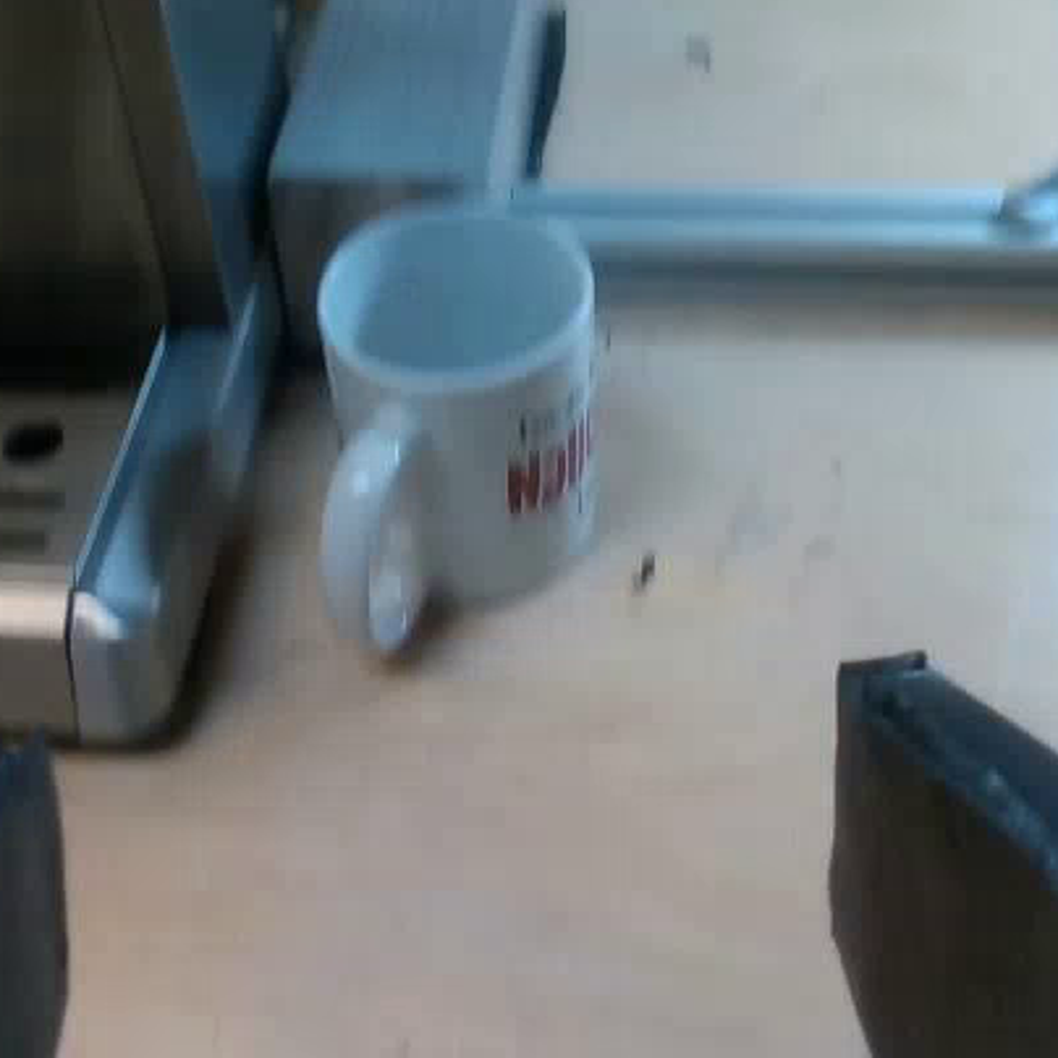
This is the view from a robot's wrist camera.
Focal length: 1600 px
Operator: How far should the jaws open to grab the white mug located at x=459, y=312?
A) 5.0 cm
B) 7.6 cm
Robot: B)
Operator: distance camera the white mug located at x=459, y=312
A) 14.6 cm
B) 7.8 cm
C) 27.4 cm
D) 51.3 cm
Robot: D)
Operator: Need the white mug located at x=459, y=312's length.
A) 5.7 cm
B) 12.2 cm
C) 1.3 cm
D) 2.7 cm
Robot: B)
